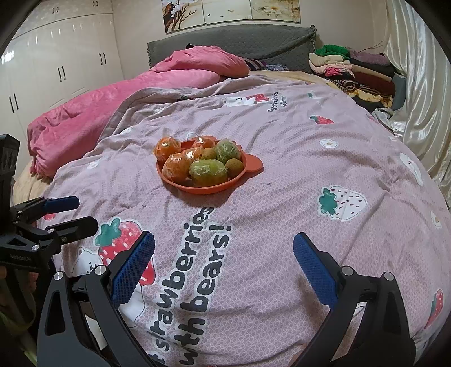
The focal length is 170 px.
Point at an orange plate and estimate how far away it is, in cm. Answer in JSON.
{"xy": [252, 163], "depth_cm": 24.9}
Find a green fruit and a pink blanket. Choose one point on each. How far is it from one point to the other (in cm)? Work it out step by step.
Green fruit: at (207, 172), depth ≈ 22.0 cm
Pink blanket: at (85, 113), depth ≈ 38.4 cm
Offset across the image ≈ 47.2 cm
Depth offset = 38.4 - 22.0 = 16.4 cm
Total distance = √(offset across the image² + depth offset²) = √(47.2² + 16.4²) = 50.0 cm
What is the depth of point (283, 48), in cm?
139.0
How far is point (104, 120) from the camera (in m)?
0.398
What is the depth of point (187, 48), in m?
1.519
